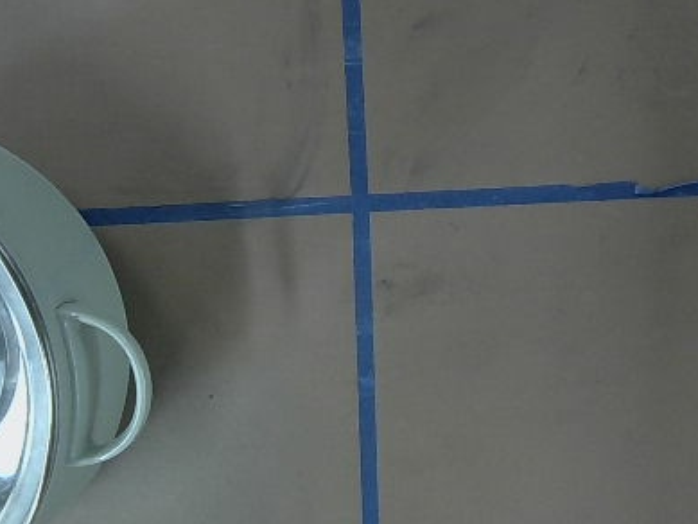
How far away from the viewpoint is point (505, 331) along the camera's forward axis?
1.575ft

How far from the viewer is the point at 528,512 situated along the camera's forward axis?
49.2 centimetres

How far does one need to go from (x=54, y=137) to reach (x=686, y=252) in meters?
0.363

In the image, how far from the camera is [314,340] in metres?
0.481

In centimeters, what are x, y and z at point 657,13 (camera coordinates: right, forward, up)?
(16.6, 46.0, 13.4)

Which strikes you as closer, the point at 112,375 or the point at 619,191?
the point at 112,375

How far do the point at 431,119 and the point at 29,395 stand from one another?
256 millimetres

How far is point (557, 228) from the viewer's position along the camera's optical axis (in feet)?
1.553

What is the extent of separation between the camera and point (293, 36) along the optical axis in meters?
0.463

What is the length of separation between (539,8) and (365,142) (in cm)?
11.8

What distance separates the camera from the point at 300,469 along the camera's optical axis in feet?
1.608

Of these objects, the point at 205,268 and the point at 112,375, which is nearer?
the point at 112,375

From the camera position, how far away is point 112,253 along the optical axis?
47.6cm

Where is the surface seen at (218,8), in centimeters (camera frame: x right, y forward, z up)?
(-7.2, 46.1, 13.9)

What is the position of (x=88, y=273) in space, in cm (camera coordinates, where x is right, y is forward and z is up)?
(-13.1, 41.3, -0.6)

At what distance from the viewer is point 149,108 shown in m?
0.467

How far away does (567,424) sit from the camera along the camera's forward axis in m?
0.486

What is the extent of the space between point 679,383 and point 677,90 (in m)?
0.165

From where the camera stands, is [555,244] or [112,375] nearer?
[112,375]

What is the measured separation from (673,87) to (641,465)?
21.7cm

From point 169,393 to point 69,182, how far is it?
13.6 centimetres
